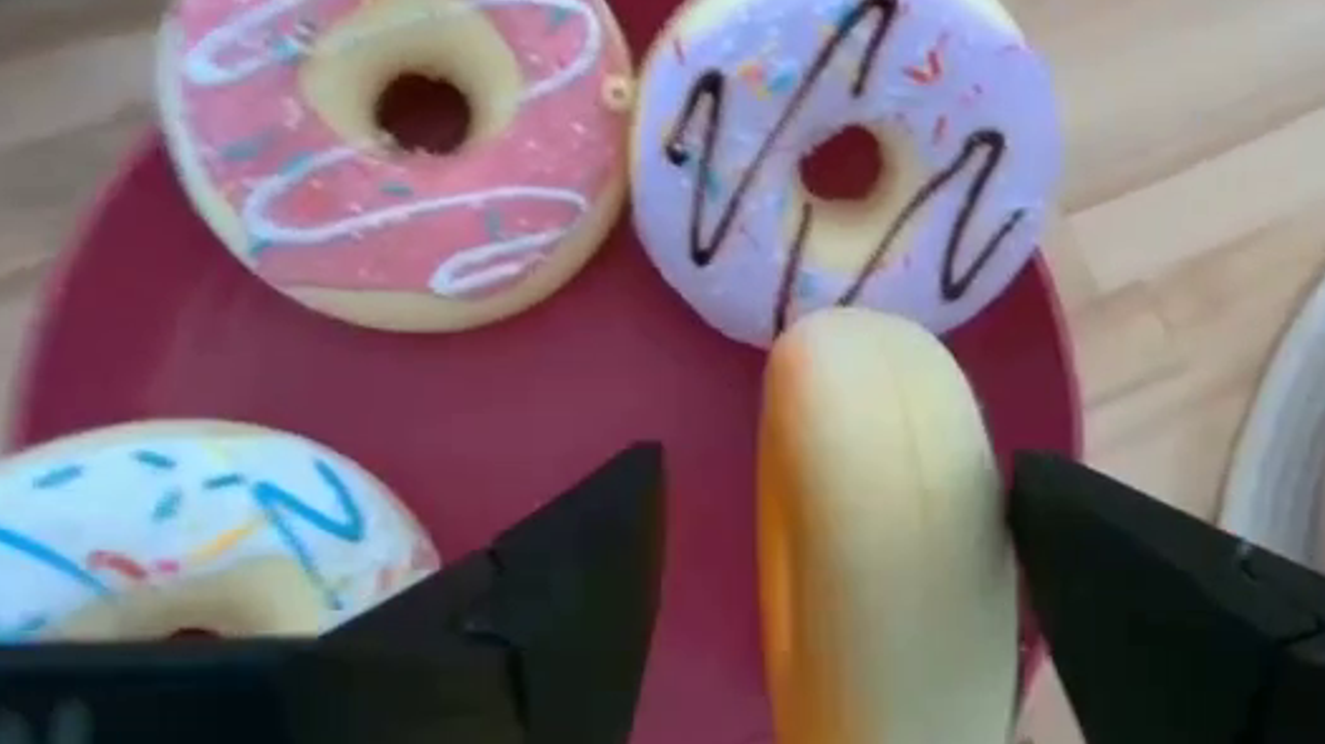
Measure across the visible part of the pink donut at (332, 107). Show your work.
Actual span ≈ 7.3 cm
Edge pixels: (162, 107), (624, 107)
Span in pixels = 624 - 162 = 462 px
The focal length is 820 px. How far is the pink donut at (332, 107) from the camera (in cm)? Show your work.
Distance = focal length × actual span / span in pixels = 820 × 7.3 / 462 = 13.0 cm
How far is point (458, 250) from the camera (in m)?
0.142
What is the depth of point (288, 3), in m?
0.130
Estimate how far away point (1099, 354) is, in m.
0.206
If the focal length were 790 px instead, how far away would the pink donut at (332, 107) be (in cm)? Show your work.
Distance = focal length × actual span / span in pixels = 790 × 7.3 / 462 = 12.5 cm
